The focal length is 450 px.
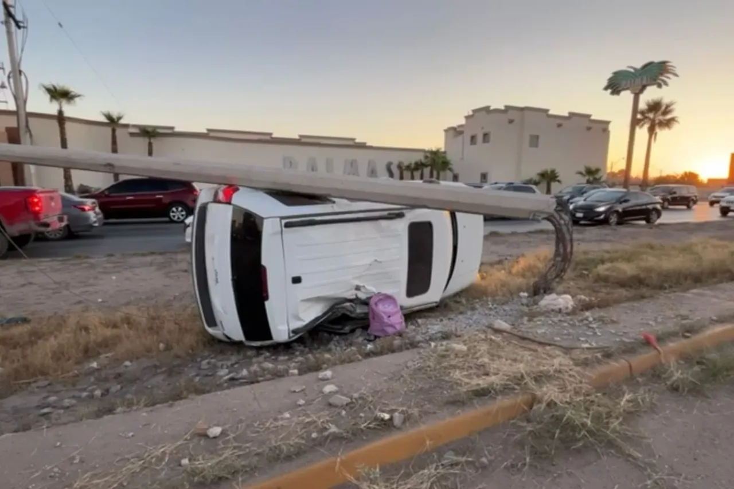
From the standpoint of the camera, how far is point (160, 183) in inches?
719

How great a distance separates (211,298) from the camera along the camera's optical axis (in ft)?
15.5

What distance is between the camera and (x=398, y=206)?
521cm

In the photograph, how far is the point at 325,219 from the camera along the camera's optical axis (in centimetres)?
463

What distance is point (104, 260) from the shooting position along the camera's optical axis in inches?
398

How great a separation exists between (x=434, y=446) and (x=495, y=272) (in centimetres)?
607

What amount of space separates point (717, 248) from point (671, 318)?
716 centimetres

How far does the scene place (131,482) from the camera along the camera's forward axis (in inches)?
91.7

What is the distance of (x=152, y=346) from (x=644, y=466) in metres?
4.74

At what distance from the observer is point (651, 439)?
9.78 feet

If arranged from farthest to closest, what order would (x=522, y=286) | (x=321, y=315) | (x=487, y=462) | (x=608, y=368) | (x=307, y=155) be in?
(x=307, y=155) → (x=522, y=286) → (x=321, y=315) → (x=608, y=368) → (x=487, y=462)

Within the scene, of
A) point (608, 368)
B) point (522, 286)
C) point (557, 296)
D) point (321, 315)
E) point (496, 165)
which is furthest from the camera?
point (496, 165)

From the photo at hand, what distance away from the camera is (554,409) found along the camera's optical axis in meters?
3.12

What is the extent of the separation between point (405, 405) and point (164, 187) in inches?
692

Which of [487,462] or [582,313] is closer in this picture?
[487,462]

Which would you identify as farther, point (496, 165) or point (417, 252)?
point (496, 165)

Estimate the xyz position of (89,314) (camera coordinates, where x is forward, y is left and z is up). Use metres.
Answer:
(6.12, 3.75, -0.95)

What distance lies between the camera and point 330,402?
10.3ft

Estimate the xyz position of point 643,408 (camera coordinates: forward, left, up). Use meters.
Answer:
(3.32, -2.02, -1.20)

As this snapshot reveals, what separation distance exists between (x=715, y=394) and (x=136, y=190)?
62.3 ft

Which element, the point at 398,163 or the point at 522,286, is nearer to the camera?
the point at 522,286

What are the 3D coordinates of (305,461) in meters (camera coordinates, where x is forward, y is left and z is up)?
(2.49, 0.34, -1.19)

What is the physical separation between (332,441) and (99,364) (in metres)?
3.29
